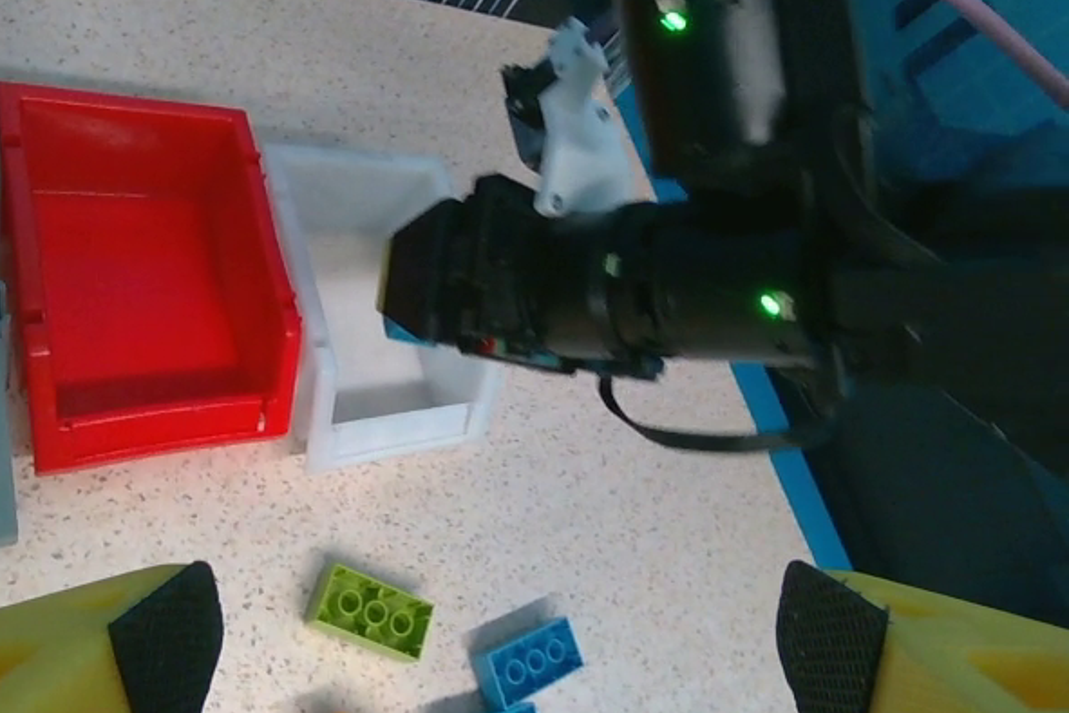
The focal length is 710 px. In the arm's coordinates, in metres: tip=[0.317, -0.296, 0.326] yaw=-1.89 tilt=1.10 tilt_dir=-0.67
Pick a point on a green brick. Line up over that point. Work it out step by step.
Green brick: pixel (368, 608)
Spot straight below the gripper: (128, 696)
Gap right in the picture ≈ 0.110 m
Gap up in the picture ≈ 0.049 m
Picture right, in the arm's axes = (cos(yaw), sin(yaw)) = (cos(-1.89), sin(-1.89)) = (-0.314, -0.949)
Picture up, in the arm's axes = (-sin(yaw), cos(yaw)) = (0.949, -0.314)
Move = gap right × picture right + gap up × picture up = 0.110 × (-0.314, -0.949) + 0.049 × (0.949, -0.314) = (0.012, -0.120) m
New position = tip + move = (0.317, -0.296) + (0.012, -0.120) = (0.329, -0.416) m
Distance to move = √(0.012² + (-0.120)²) = 0.121 m
Lined up before the move (within 0.02 m)? 0.121 ≥ 0.02, so no
